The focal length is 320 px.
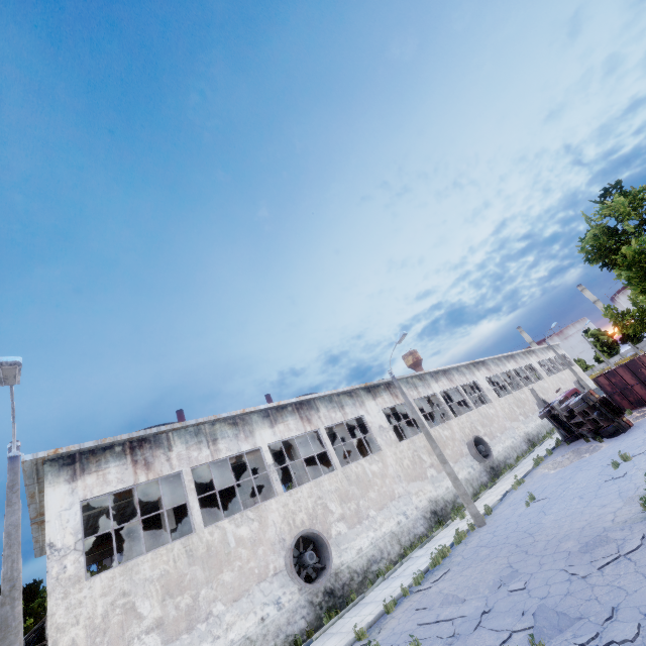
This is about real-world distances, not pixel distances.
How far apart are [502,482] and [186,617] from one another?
71.1 feet

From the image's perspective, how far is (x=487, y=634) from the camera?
7.50m

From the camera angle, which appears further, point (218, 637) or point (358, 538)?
point (358, 538)

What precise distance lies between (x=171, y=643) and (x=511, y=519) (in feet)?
47.3

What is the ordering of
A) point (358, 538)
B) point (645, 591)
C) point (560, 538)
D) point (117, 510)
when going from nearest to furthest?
point (645, 591) → point (560, 538) → point (358, 538) → point (117, 510)

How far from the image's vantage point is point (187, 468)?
14844 mm

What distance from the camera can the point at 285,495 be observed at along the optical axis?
1639 centimetres

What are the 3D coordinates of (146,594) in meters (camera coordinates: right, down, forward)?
(-6.33, 9.75, 11.62)

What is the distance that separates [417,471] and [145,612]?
16543mm

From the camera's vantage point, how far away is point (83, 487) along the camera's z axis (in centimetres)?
1256

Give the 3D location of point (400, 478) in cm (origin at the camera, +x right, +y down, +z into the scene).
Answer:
(499, 1007, 2086)

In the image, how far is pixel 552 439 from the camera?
31.3m

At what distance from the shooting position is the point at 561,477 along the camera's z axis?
17.0m

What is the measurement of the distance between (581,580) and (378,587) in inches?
402

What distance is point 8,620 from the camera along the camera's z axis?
705cm

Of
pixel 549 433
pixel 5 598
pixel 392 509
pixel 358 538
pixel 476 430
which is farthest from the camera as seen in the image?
pixel 549 433

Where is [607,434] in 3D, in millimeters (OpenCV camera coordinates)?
(17346, 6809, 19719)

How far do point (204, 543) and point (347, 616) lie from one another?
6.70 meters

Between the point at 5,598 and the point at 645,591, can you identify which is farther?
the point at 5,598

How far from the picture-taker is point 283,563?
1443 centimetres

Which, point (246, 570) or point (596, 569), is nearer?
point (596, 569)

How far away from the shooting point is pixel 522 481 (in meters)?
20.2

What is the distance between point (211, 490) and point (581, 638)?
31.2m
